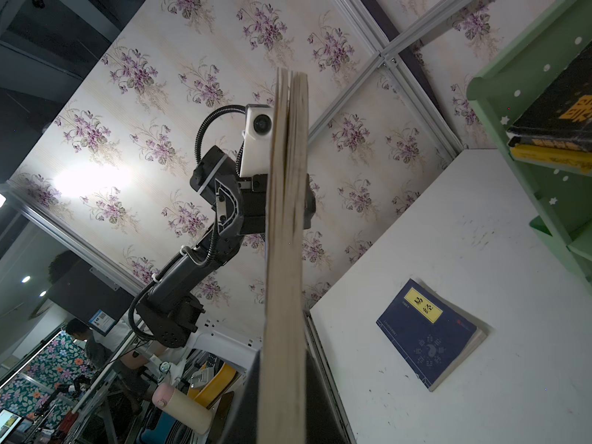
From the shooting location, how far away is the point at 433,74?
779 mm

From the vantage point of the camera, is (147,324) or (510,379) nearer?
(510,379)

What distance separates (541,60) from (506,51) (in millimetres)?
41

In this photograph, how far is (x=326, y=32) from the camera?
2.421 feet

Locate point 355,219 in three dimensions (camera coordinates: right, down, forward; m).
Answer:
(0.205, -0.008, 0.896)

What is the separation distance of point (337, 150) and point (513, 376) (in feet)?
2.114

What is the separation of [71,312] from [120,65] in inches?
29.55

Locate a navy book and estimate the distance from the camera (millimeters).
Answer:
(427, 330), 519 millimeters

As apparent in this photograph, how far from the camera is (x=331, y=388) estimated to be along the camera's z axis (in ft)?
1.997

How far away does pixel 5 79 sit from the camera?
1.943m

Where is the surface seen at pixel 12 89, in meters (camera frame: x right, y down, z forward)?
(-2.519, -1.101, 2.029)

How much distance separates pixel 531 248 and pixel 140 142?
961mm

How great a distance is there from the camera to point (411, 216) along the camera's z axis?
2.642 ft

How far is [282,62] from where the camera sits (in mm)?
738

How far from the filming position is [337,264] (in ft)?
3.025

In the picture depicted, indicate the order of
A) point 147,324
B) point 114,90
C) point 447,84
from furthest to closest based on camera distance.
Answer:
1. point 447,84
2. point 114,90
3. point 147,324

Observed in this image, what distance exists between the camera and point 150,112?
0.700 meters

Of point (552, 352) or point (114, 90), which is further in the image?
point (114, 90)
